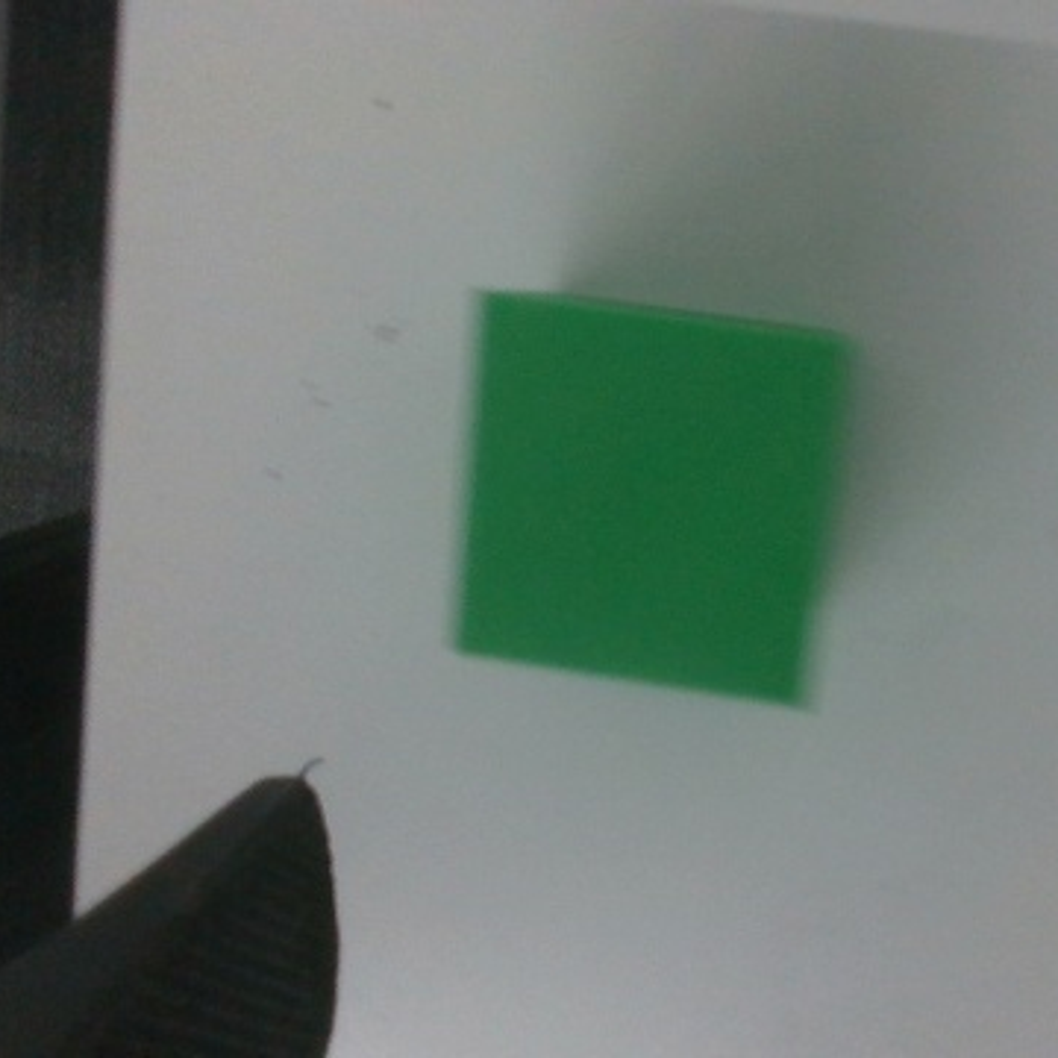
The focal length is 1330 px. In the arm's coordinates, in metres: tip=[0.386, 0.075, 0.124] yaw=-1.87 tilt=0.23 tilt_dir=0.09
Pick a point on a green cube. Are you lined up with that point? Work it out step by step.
Green cube: pixel (653, 492)
Where the gripper would land: (772, 652)
Offset right in the picture ≈ -0.016 m
Offset up in the picture ≈ 0.023 m
Picture right, in the arm's axes = (cos(yaw), sin(yaw)) = (cos(-1.87), sin(-1.87)) = (-0.295, -0.956)
Picture up, in the arm's axes = (-sin(yaw), cos(yaw)) = (0.956, -0.295)
Move = offset right * picture right + offset up * picture up = -0.016 * (-0.295, -0.956) + 0.023 * (0.956, -0.295) = (0.027, 0.009) m
New position = tip + move = (0.386, 0.075) + (0.027, 0.009) = (0.413, 0.084) m
Distance to move = sqrt(0.027^2 + 0.009^2) = 0.028 m
Lined up (within 0.02 m)? 0.028 >= 0.02, so no
